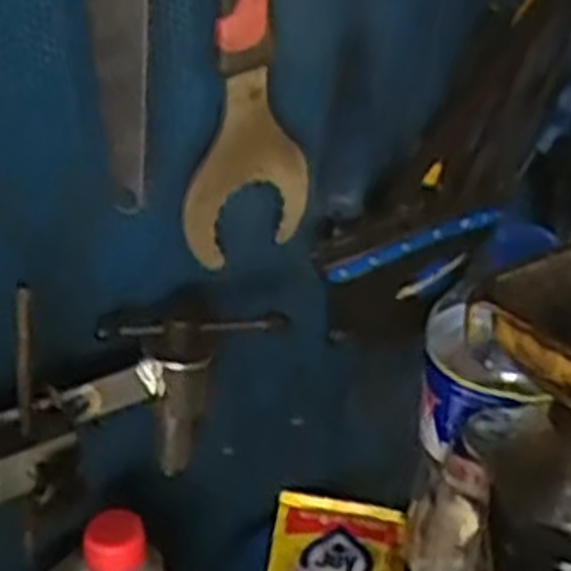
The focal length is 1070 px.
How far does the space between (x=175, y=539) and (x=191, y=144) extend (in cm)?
22.6

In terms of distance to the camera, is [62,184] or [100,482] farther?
[100,482]

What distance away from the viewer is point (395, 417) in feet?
2.461

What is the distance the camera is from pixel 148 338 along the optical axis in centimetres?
53.1

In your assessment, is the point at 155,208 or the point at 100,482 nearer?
the point at 155,208

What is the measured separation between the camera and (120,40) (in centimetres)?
44.9

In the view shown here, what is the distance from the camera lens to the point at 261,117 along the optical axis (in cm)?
52.1

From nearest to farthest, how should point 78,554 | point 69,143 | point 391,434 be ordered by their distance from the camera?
point 69,143 → point 78,554 → point 391,434

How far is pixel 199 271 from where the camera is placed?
0.538 metres

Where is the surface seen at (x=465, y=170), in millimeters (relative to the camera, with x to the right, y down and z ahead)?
(98, -63, 585)

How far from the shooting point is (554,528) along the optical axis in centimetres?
49.9

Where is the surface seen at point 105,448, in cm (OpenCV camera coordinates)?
(-9.4, 8.4, 55.7)

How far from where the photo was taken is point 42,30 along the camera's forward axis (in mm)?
457

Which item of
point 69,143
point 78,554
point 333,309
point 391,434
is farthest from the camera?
point 391,434

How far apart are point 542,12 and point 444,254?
14.5 cm

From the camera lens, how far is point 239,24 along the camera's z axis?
490 millimetres

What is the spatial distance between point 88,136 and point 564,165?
0.318 m

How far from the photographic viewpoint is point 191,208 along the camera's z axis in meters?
0.526

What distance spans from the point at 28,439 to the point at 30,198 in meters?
0.111

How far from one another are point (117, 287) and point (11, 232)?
0.059 m

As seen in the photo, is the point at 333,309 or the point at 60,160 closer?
the point at 60,160

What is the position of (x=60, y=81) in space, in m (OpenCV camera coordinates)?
(-0.100, -0.091, 0.468)

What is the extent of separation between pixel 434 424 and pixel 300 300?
0.099m
